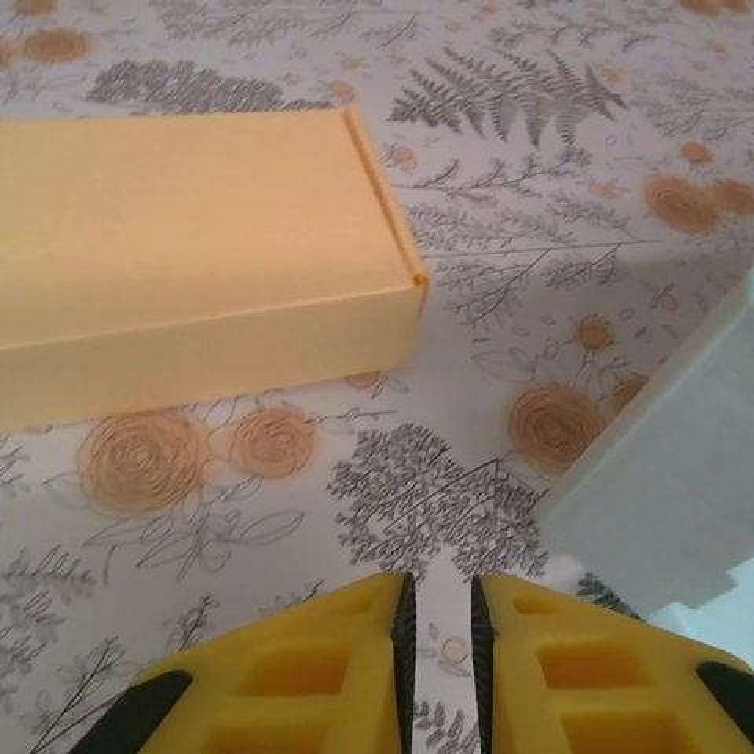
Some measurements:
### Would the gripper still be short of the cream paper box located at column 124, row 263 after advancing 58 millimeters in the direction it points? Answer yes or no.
Yes.

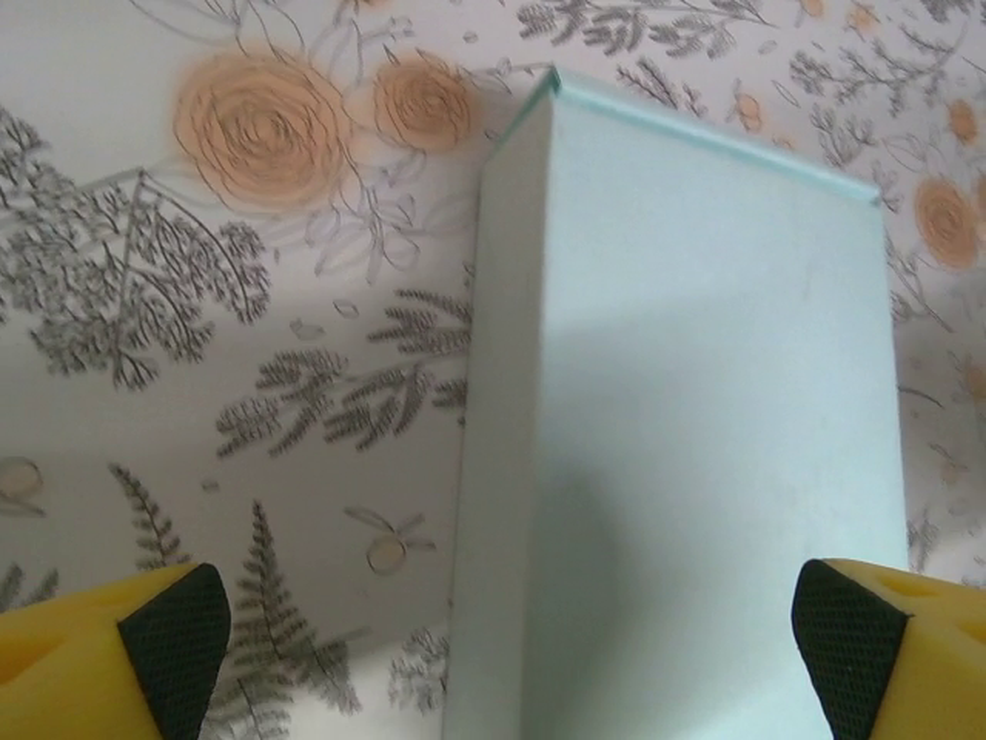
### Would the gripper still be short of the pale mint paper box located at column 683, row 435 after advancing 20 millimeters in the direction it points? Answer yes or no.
Yes.

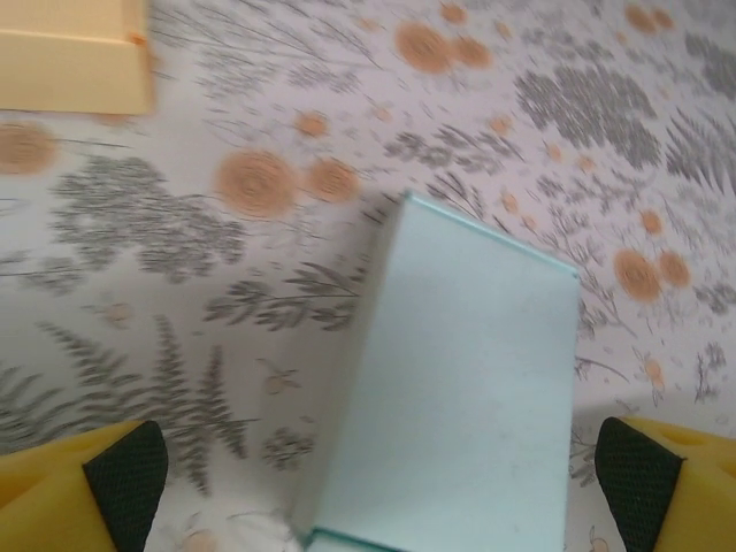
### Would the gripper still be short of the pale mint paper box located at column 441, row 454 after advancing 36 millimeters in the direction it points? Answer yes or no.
Yes.

